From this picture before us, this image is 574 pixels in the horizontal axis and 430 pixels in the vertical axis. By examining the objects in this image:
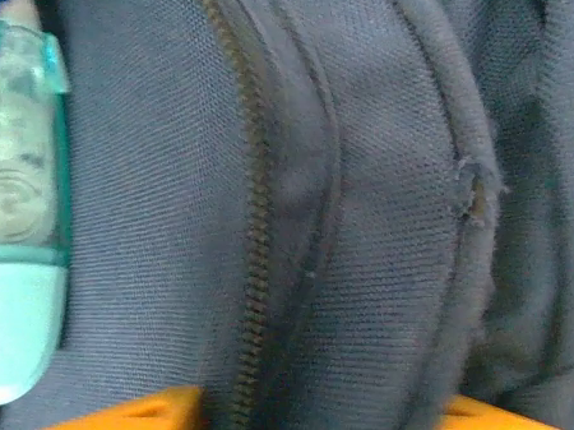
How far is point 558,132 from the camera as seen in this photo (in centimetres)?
7.9

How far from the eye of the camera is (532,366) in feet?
0.278

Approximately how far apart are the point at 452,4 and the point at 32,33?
0.092m

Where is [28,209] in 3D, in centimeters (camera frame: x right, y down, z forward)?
(-5.7, -0.1, 11.1)

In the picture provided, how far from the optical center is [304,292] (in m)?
0.076

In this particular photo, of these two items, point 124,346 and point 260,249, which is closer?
point 260,249

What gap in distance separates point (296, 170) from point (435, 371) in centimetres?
3.5

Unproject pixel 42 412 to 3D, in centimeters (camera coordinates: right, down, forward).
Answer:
(-6.1, 4.9, 12.4)

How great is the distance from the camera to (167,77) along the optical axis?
100mm

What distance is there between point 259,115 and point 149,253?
44 millimetres

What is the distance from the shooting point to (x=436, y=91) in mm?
71

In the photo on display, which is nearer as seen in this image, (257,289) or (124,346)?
(257,289)

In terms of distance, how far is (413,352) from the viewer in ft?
0.221

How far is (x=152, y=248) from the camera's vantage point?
0.100m

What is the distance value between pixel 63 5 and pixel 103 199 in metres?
0.050

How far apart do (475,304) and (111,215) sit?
0.252 ft

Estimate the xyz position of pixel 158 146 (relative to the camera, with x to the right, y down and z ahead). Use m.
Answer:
(-0.025, -0.014, 0.100)

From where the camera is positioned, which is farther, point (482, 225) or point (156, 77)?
point (156, 77)

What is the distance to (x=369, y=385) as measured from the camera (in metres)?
0.069

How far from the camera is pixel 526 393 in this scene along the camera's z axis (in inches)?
3.38

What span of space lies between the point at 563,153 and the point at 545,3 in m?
0.025
